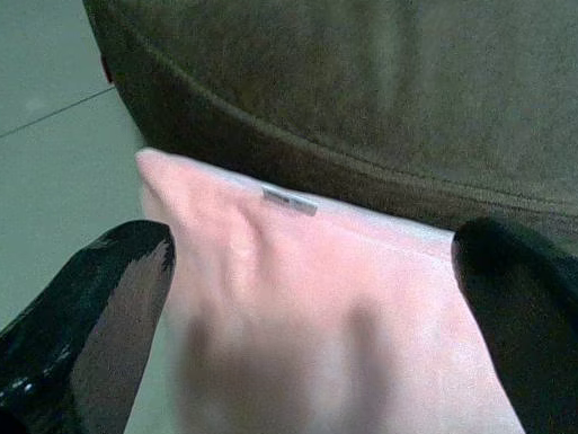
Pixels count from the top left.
Input: Find the depth of point 214,304. I need it in m. Digits only.
Output: 0.236
Input: Measure the straight-line distance from point 469,41 to point 568,40. I need it in m. Digits only.
Output: 0.049
Input: depth check: point 246,58 vs point 403,406, which is farther
Output: point 246,58
